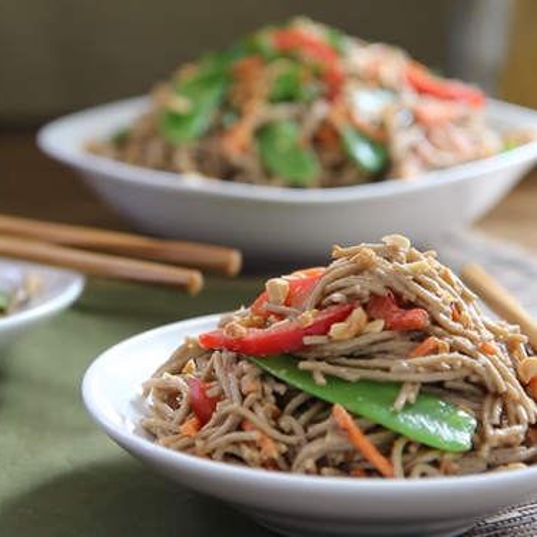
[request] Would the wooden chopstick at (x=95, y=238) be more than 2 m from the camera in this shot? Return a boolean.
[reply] False
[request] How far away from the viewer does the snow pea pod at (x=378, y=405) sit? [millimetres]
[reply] 465 mm or so.
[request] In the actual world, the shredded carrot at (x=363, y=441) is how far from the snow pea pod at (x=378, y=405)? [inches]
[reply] I get 0.4 in.
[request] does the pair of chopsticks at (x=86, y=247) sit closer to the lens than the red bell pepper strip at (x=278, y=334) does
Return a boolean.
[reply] False
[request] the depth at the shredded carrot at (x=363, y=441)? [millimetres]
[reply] It's about 462 mm away.
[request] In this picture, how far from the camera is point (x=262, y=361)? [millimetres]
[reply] The depth is 484 mm.
